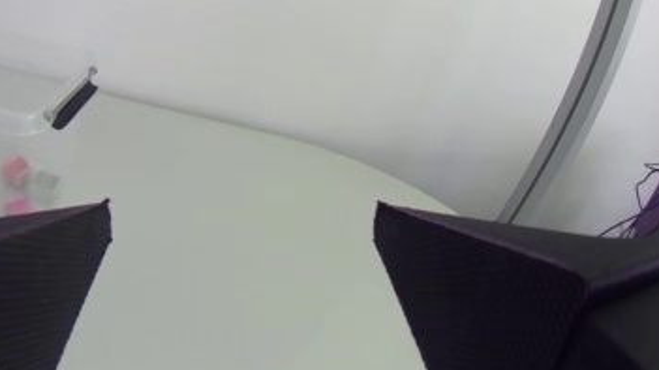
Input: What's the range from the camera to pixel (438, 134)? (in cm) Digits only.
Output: 88.5
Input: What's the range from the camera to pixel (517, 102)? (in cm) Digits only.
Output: 87.7
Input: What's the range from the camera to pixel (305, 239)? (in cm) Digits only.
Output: 57.7
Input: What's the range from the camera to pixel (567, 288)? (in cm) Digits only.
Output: 5.1
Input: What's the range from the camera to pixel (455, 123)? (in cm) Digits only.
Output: 87.8
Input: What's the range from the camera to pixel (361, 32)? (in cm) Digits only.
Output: 72.9
